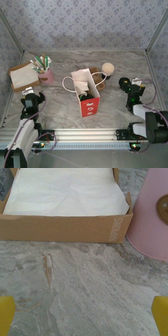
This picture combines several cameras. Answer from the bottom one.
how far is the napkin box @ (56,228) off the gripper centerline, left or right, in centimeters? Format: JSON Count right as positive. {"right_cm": -4}
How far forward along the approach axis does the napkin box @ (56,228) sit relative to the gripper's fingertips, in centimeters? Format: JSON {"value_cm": 12}
